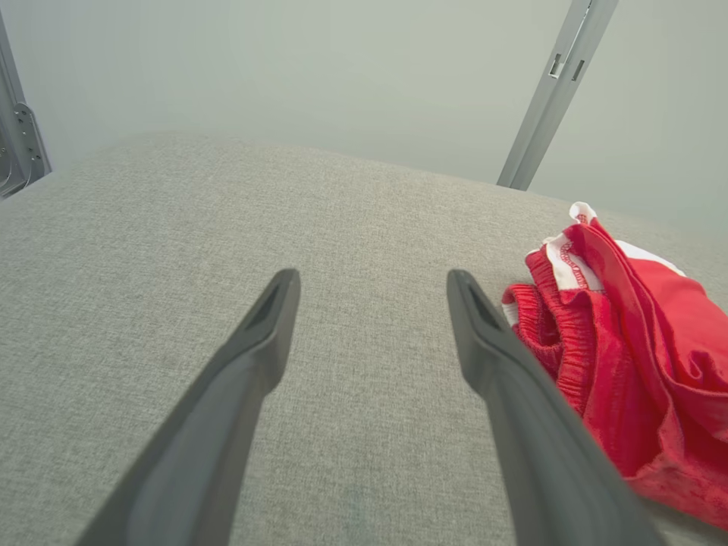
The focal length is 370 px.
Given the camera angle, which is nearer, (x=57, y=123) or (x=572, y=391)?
(x=572, y=391)

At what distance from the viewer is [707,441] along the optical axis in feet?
0.513

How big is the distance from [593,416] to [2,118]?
1.065 m

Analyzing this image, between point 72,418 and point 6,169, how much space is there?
0.932 meters

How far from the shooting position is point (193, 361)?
194 mm

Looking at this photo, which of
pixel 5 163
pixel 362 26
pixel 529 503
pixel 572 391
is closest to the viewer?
pixel 529 503

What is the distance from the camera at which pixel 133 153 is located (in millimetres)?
371

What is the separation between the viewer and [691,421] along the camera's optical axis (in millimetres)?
155

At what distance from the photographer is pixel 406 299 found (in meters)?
0.252

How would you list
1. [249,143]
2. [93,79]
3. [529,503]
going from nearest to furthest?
[529,503]
[249,143]
[93,79]

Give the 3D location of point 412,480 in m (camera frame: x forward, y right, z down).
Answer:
(0.172, 0.023, 0.096)

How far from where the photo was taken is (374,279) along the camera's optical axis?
0.262 m

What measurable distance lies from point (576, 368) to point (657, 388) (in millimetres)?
36

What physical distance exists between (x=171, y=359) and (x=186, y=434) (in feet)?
0.497

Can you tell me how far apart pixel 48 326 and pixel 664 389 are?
0.304m

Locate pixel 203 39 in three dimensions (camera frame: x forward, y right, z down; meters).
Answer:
(0.622, -0.280, -0.411)

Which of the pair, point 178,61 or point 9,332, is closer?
point 9,332

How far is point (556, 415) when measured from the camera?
2.53 inches

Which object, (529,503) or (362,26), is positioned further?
(362,26)

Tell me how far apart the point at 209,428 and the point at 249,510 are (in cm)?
11.8

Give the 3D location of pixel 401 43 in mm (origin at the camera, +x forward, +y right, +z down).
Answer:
(622, 66, -398)

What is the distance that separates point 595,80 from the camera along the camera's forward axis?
0.650m

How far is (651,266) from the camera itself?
0.753 ft
